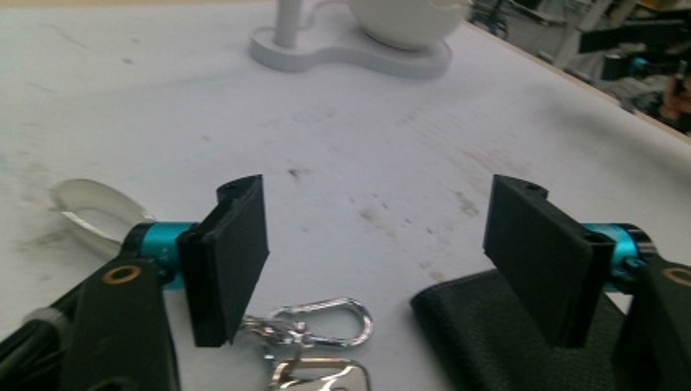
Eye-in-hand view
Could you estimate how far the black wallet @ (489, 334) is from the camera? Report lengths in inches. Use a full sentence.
From the viewpoint of this photo, the black wallet @ (489, 334) is 6.0 inches away.
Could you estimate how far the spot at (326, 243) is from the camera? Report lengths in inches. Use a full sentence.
From the viewpoint of this photo, the spot at (326, 243) is 7.2 inches away.
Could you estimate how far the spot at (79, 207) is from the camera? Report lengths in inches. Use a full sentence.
From the viewpoint of this photo, the spot at (79, 207) is 6.1 inches away.
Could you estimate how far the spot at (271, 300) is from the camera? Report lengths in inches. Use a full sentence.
From the viewpoint of this photo, the spot at (271, 300) is 6.0 inches away.
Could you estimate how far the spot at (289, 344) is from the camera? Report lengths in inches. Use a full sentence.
From the viewpoint of this photo, the spot at (289, 344) is 5.3 inches away.
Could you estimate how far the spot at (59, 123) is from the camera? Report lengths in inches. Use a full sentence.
From the viewpoint of this photo, the spot at (59, 123) is 7.6 inches away.
